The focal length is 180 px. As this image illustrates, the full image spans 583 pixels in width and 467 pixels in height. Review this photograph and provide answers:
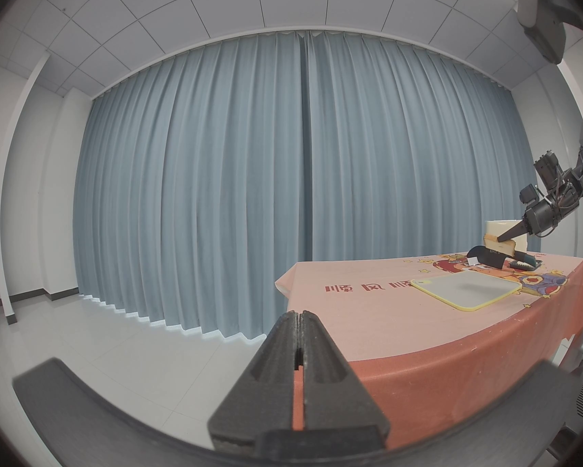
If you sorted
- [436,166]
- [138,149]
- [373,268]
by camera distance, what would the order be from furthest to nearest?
[138,149] > [436,166] > [373,268]

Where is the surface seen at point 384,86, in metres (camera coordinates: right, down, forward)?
(0.786, -1.234, 1.102)

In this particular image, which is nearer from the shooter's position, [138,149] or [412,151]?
[412,151]

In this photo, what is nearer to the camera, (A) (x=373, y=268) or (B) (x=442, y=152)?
(A) (x=373, y=268)

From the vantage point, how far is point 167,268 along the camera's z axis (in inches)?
50.38

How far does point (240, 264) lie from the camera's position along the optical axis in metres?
1.240

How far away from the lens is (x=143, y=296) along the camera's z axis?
1318 mm

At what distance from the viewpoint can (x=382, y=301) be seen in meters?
0.317

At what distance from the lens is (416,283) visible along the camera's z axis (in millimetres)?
373

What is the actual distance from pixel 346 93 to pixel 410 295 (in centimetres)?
148.7

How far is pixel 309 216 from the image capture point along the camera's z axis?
1.177 meters

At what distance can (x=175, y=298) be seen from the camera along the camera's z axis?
4.269 ft

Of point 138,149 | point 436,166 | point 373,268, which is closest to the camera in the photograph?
point 373,268

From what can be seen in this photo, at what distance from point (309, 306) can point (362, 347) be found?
0.144 m

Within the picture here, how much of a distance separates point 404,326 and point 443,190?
1.452m

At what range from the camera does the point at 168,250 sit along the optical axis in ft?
4.171

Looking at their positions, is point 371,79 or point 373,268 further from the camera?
point 371,79

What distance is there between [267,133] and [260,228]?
27.29 inches

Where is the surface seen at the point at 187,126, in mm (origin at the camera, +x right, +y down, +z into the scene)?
(-880, -894, 1208)

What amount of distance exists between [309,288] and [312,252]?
755 millimetres

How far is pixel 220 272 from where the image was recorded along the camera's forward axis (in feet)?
4.062

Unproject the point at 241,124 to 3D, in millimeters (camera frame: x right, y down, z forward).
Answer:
(-378, -822, 1174)

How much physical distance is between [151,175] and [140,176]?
152mm
